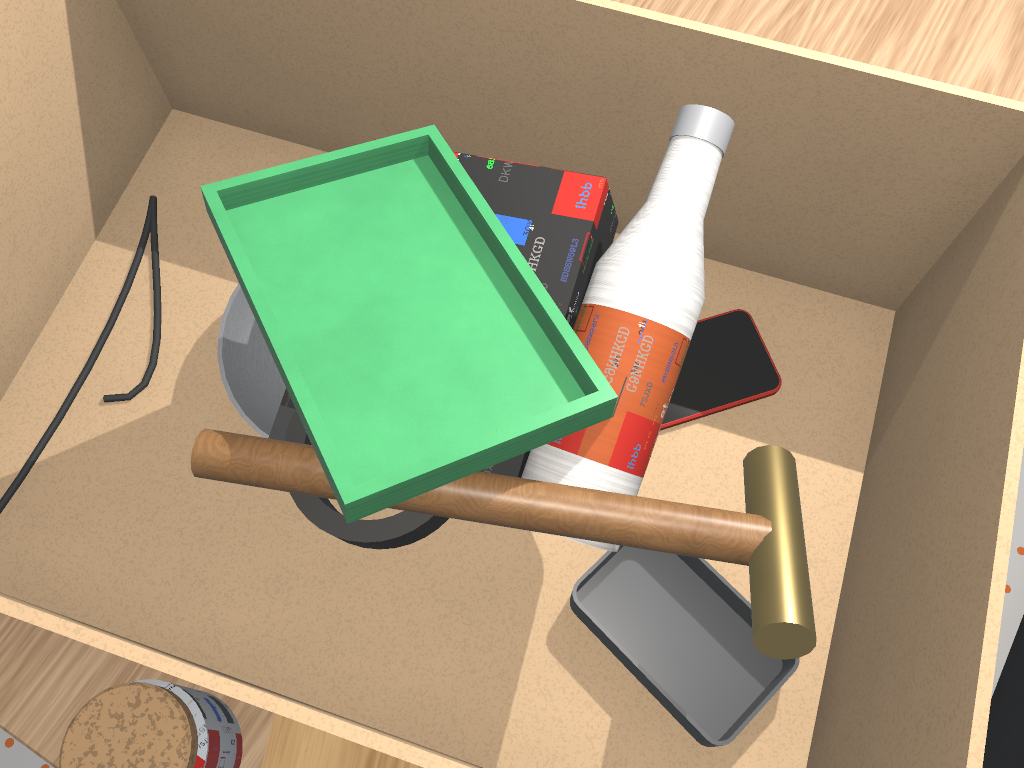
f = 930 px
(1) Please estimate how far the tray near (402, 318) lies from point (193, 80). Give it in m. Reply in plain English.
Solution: They're about 0.357 m apart.
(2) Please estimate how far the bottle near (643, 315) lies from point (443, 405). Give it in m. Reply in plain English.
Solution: They're about 0.108 m apart.
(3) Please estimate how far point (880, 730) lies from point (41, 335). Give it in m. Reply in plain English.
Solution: They're about 0.605 m apart.
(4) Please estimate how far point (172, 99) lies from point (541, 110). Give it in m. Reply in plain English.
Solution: They're about 0.325 m apart.
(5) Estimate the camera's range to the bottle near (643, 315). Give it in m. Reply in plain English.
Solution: It's about 0.457 m away.
